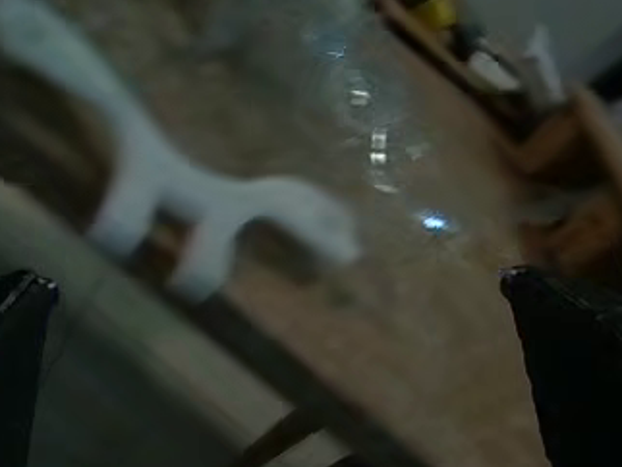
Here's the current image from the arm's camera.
**Quick one: depth of the spot at column 592, row 348 (centimetres)? A rough figure will do. Format: JSON**
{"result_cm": 9}

**Ranking the spot at column 499, row 132 and the spot at column 221, row 192 by distance from the camera, which comes out farther? Format: JSON**
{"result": "spot at column 499, row 132"}

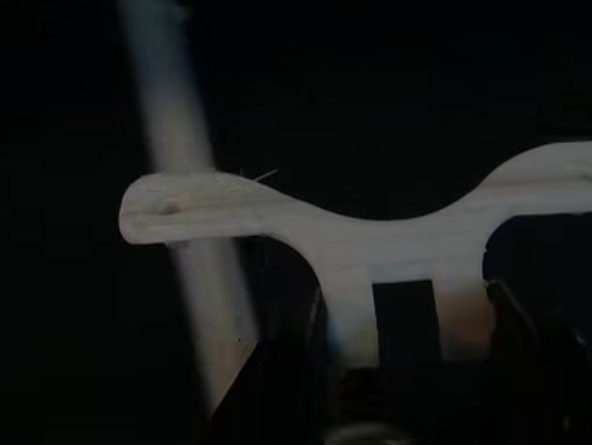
**Quick one: depth of the spot at column 95, row 419 (centimetres)? A rough figure will do. Format: JSON**
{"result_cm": 60}

**Ranking the spot at column 337, row 101 and the spot at column 465, row 253 by distance from the camera, which comes out farther? Format: JSON**
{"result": "spot at column 337, row 101"}

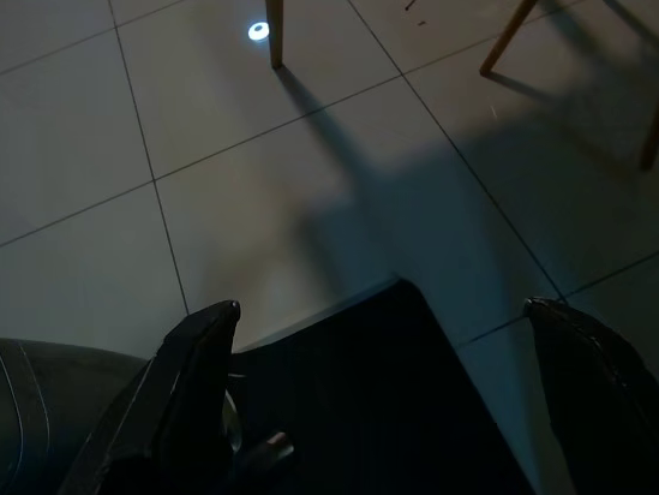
**Quick one: depth of the spot at column 55, row 317 (centimetres)? A rough figure will do. Format: JSON**
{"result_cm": 89}

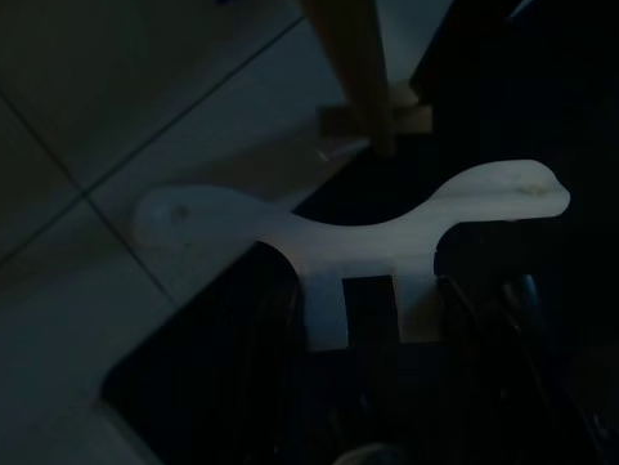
**Quick one: depth of the spot at column 228, row 267 (centimetres)? A rough figure will do. Format: JSON**
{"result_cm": 68}

